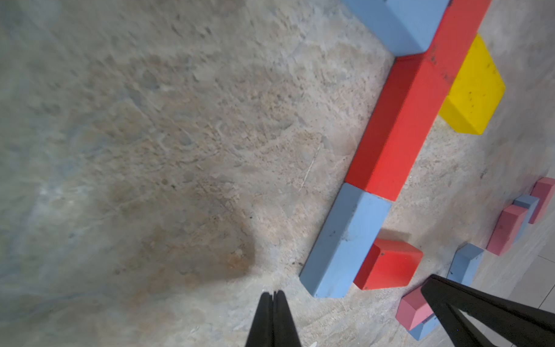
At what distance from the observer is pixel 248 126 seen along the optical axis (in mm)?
76

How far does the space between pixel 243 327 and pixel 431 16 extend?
0.157 metres

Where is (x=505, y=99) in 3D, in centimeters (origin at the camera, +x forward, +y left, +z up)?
(16.2, -17.5, 5.3)

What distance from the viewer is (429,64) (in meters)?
0.092

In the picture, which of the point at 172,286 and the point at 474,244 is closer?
the point at 172,286

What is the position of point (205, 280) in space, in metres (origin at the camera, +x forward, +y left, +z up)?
(0.086, 0.031, -0.044)

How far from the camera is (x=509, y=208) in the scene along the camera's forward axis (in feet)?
0.820

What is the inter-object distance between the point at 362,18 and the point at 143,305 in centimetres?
13.5

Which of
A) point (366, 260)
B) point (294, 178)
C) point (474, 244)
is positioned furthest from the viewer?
point (474, 244)

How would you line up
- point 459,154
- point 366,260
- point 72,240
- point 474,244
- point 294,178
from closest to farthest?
point 72,240 → point 294,178 → point 366,260 → point 459,154 → point 474,244

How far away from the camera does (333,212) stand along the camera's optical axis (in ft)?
0.350

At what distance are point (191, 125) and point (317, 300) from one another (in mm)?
123

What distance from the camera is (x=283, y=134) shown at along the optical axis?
0.083 m

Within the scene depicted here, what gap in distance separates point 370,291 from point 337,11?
0.171 metres

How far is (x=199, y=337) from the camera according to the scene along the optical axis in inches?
3.68

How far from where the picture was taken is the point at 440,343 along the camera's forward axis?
31.6 cm

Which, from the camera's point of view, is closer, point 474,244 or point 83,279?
point 83,279

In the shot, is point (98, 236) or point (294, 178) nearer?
point (98, 236)

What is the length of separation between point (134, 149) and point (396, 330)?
0.912ft

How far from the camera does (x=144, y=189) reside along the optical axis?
0.066 metres

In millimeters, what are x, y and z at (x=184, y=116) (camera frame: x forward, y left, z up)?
(66, 30, 17)

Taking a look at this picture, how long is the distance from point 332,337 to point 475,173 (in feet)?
0.576

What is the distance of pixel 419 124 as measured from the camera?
0.102 m
